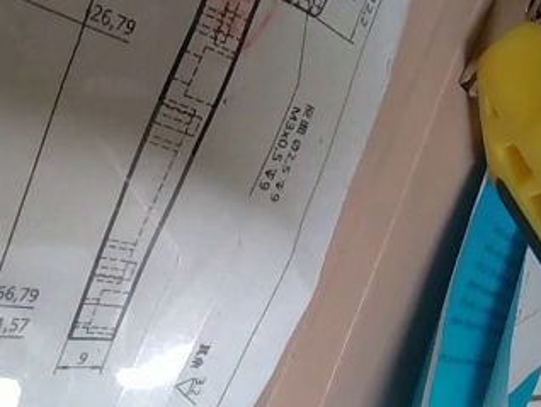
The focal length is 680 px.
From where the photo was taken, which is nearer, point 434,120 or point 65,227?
point 65,227

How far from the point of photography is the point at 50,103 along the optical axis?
8.3 centimetres

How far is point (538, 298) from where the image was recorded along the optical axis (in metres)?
0.283

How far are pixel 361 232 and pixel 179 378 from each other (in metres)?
0.058

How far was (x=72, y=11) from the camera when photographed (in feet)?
0.266

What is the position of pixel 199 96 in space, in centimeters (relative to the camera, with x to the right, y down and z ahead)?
(-1.1, -1.7, 10.4)

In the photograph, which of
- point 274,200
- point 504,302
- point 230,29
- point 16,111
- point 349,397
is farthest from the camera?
point 504,302

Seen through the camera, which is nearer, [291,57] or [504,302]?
[291,57]

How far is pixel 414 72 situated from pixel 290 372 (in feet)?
0.241

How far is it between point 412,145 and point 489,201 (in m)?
0.048

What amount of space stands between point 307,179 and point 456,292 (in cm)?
9.0

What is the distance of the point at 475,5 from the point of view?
162mm

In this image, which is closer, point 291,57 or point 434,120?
point 291,57

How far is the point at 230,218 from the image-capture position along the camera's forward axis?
0.121 meters

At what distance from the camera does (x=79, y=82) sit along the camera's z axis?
86mm

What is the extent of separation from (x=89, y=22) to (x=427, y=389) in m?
0.163

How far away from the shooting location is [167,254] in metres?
0.111

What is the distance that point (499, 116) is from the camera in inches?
6.76

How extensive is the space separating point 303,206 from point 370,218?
0.097 feet

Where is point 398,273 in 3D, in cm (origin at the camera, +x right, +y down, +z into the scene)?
(3.3, 1.9, 18.6)

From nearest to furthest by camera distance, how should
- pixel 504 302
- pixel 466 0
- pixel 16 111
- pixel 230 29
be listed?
1. pixel 16 111
2. pixel 230 29
3. pixel 466 0
4. pixel 504 302

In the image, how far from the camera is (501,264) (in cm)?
21.8

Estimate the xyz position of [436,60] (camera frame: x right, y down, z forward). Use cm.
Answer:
(3.7, -3.2, 15.7)
